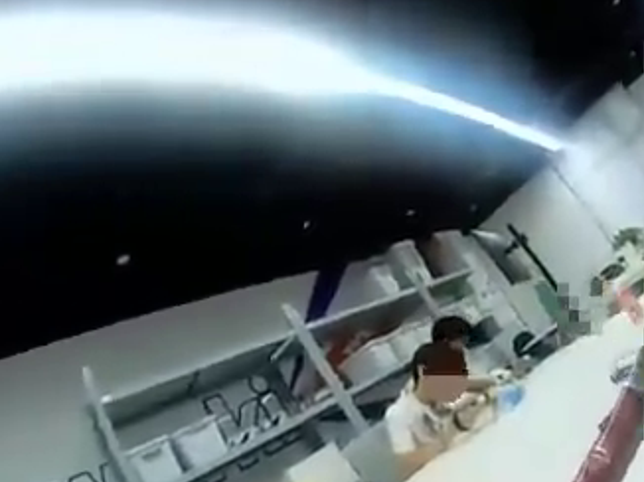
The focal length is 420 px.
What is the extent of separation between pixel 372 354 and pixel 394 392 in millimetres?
625

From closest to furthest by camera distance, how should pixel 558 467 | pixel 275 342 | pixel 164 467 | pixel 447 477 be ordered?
pixel 558 467 < pixel 447 477 < pixel 164 467 < pixel 275 342

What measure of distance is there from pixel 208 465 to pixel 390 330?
2.484 m

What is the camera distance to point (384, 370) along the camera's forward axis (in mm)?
3071

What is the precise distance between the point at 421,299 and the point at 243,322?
5.544 ft

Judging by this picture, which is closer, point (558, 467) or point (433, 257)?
point (558, 467)

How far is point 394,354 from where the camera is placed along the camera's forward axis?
3213 mm

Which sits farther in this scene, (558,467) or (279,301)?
(279,301)

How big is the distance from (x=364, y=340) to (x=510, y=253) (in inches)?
76.54

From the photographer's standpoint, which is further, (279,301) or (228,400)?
(279,301)

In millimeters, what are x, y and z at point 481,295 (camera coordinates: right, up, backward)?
(1829, -598, -4553)

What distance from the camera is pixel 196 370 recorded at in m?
2.428

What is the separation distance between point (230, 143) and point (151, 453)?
1.789m

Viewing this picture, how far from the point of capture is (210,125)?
7.302 ft

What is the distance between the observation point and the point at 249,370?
120.88 inches

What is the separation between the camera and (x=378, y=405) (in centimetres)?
332.2

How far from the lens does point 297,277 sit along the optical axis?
4159mm

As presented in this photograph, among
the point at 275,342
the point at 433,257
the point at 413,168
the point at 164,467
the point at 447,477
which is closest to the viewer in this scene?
the point at 447,477

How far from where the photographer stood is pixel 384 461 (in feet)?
5.797

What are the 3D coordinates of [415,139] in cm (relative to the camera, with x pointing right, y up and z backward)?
(74.6, 86.2, -334.8)

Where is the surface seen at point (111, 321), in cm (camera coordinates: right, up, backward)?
(-164.4, -53.5, -290.2)

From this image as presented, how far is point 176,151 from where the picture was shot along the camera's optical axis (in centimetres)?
222.8

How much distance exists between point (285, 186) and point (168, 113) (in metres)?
1.154
